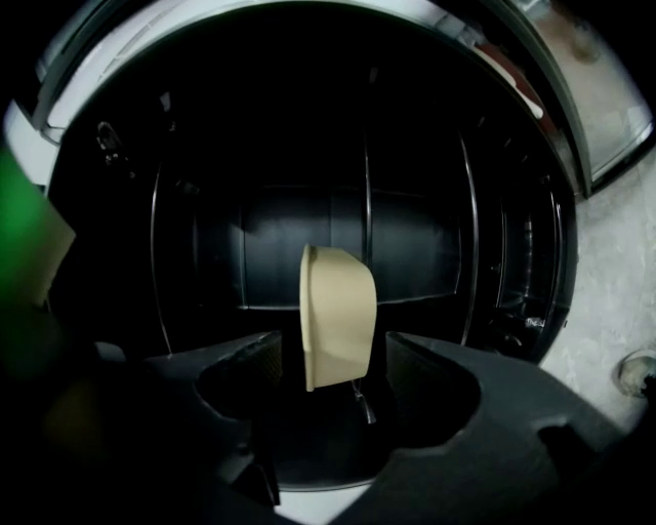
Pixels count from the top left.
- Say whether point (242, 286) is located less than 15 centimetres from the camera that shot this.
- nope
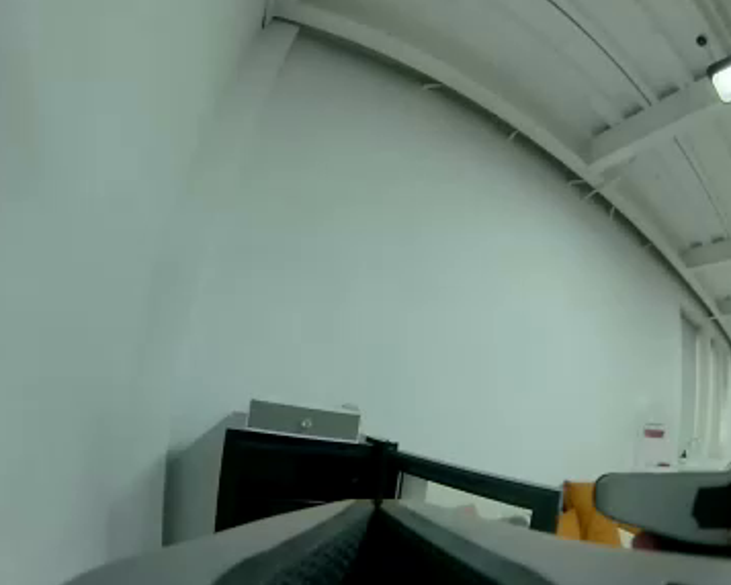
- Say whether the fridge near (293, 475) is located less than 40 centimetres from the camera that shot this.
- nope
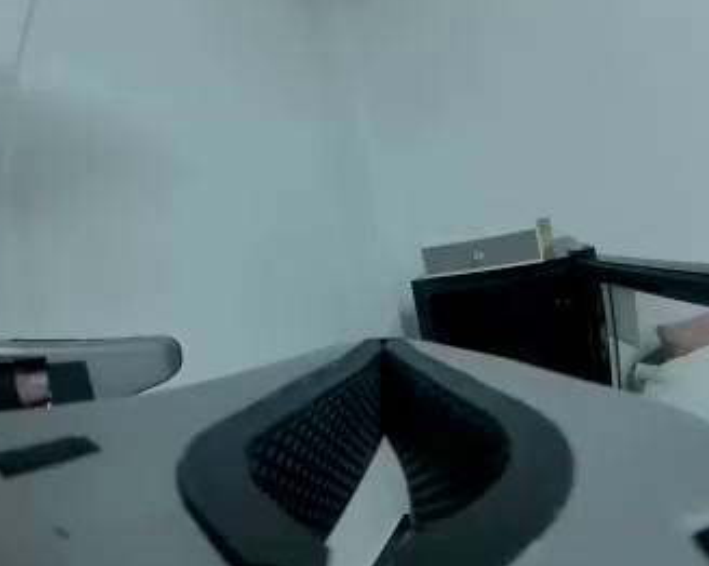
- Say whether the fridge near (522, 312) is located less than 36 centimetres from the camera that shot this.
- nope
